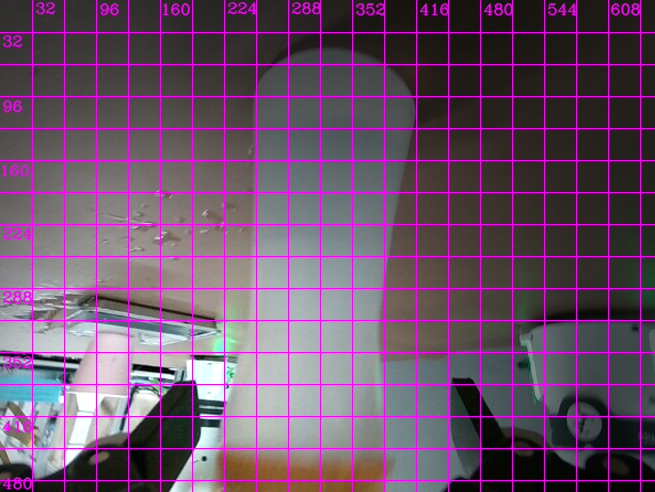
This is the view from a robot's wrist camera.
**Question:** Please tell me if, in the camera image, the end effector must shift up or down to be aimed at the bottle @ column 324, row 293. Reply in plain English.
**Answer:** Shift up.

